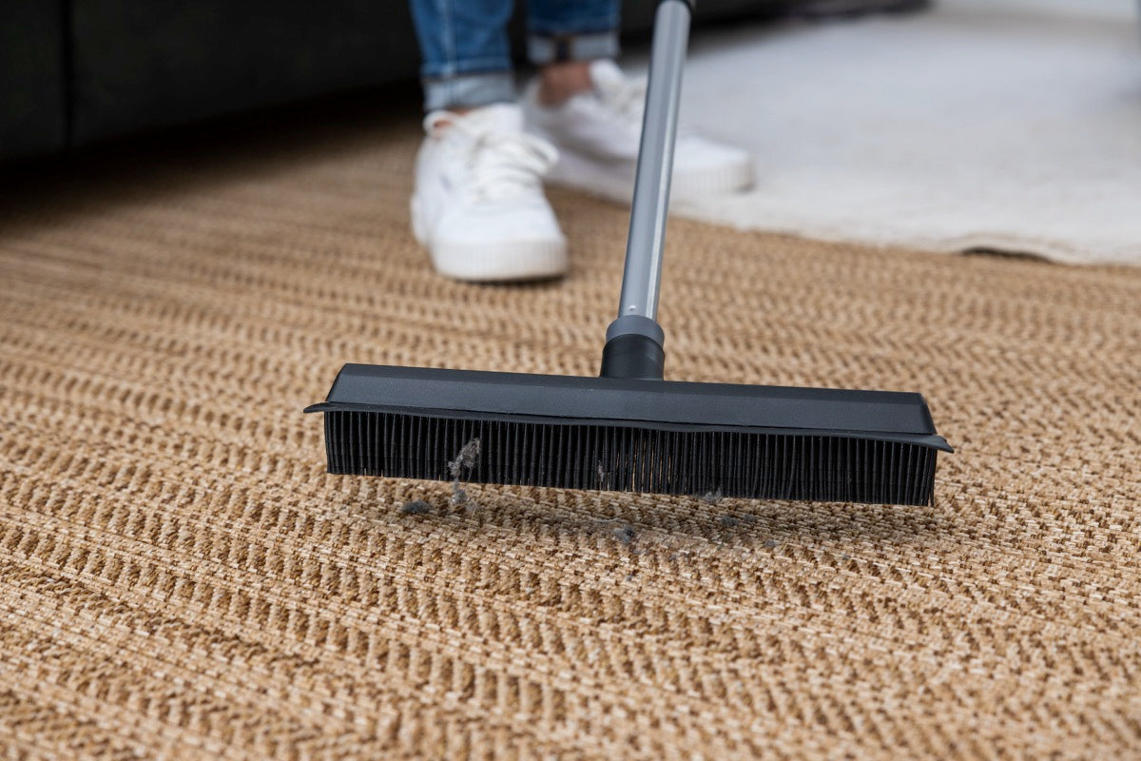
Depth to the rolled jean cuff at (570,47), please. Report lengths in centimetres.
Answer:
about 135.1 centimeters
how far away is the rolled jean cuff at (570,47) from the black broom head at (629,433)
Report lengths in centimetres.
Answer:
about 64.0 centimeters
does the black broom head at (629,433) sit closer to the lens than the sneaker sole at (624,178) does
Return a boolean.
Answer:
true
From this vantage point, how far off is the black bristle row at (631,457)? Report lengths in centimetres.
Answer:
about 78.9 centimeters
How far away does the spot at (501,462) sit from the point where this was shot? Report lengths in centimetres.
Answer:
about 79.4 centimeters
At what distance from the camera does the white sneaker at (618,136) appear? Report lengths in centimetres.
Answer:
about 133.1 centimeters
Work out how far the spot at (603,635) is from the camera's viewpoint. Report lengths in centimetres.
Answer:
about 77.1 centimeters
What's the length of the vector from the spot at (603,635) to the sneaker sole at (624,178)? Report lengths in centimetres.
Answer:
about 64.1 centimeters
